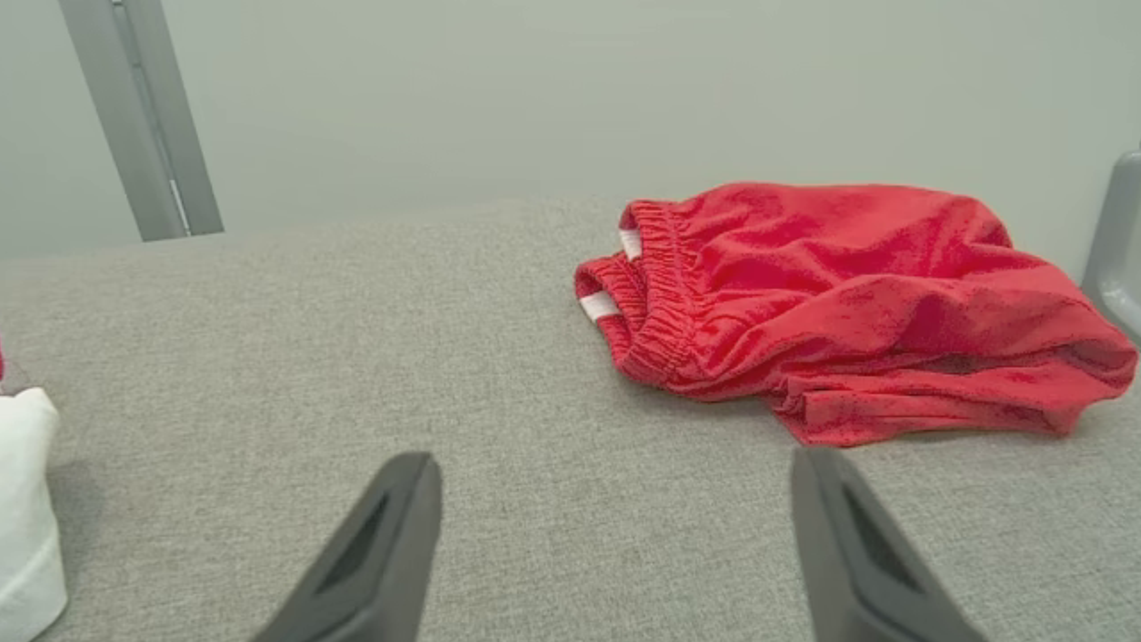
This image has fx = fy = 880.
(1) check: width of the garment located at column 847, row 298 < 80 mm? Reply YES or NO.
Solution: NO
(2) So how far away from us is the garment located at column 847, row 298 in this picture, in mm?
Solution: 302
